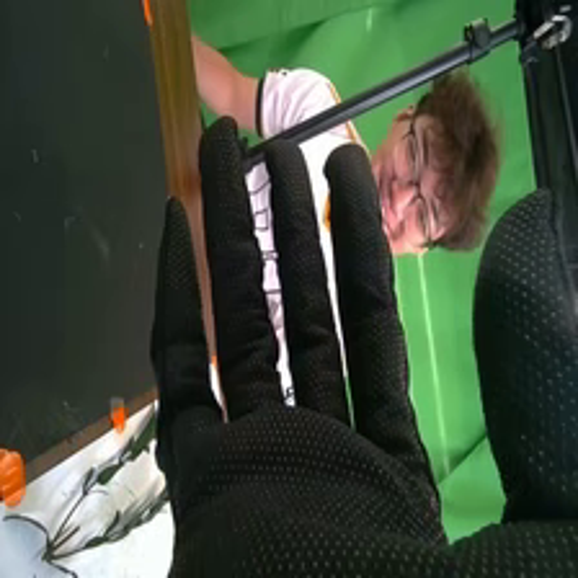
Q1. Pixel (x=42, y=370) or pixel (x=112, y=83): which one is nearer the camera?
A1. pixel (x=42, y=370)

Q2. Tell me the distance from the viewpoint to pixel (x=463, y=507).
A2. 52.8 inches

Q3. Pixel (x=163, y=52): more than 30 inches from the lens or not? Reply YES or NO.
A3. NO

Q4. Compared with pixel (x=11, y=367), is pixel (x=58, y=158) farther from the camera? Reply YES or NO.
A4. YES

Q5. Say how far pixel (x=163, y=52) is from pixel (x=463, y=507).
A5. 61.0 inches

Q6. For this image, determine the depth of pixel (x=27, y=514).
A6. 6.9 inches

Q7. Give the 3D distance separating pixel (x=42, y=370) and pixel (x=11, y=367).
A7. 0.7 inches

